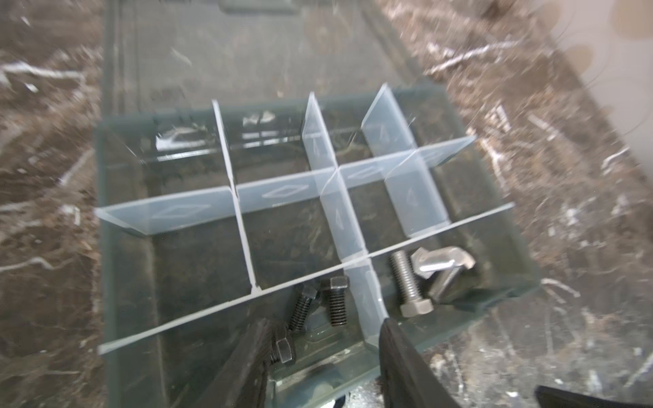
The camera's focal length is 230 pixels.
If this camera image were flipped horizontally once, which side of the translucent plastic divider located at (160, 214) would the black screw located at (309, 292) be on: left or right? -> Left.
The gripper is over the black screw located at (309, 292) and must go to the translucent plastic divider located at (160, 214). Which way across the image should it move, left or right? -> Left.
